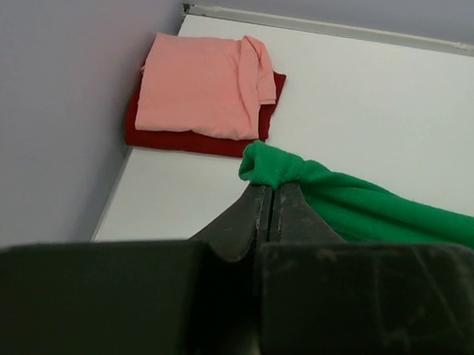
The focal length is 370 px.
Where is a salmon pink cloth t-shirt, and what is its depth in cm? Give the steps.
Location: (206, 87)
Opposite edges: (142, 78), (275, 91)
Size in the image = sqrt((275 - 142)^2 + (91 - 78)^2) = 134 px
True size ≈ 23.0 cm
Distance = focal length * true size / size in the image = 370 * 23.0 / 134 = 63.5 cm
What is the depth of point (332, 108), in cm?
68.8
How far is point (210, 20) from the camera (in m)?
0.78
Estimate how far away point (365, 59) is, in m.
0.75
